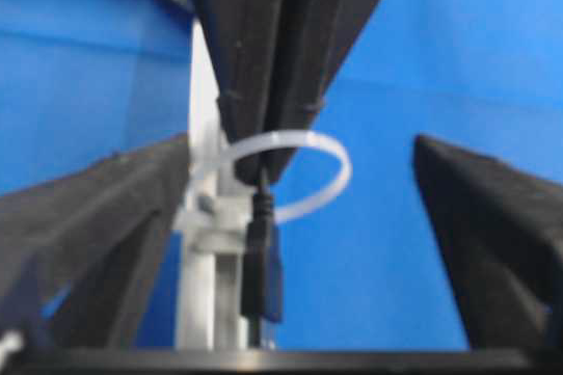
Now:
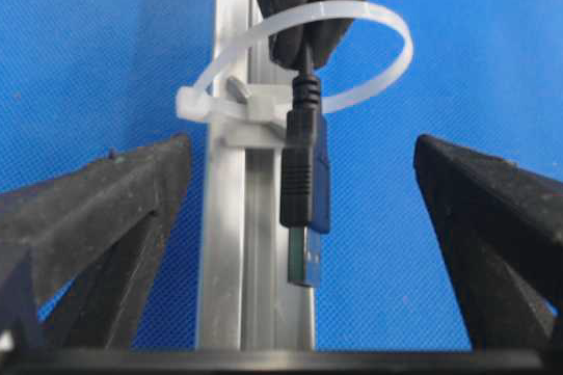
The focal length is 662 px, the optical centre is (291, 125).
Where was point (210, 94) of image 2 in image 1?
[184, 207]
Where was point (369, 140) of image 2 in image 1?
[325, 244]
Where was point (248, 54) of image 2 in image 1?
[217, 171]
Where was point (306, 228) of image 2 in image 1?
[262, 319]
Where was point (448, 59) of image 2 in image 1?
[393, 171]
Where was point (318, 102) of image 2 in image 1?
[271, 214]
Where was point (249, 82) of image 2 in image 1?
[218, 194]
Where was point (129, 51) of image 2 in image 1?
hidden
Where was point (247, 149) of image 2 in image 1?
[216, 252]
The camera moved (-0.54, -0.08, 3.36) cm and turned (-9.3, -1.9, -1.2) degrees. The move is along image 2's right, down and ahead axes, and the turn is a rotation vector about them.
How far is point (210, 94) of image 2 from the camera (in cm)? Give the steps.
Same point in image 1: (184, 207)
Lens distortion: small
Without the rotation = (184, 207) rotated by (9.3, 1.9, 1.2) degrees = (207, 97)
Shift in x = 207 - 210 = -3 px, too small to triangulate
Depth by eye ~ 18.1 cm
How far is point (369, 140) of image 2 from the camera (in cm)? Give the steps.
Same point in image 1: (325, 244)
Lens distortion: small
Without the rotation = (325, 244) rotated by (9.3, 1.9, 1.2) degrees = (345, 136)
Shift in x = 345 - 369 = -24 px
Pixels from centre = 345 - 291 = 54 px
Depth = (focal length * move right - pixels from centre * move ahead) / shift = (662 * (-0.54) - 54 * 3.36) / (-24) = (-357.48 - 181.44) / (-24) = -538.92 / (-24) = 22.5 cm
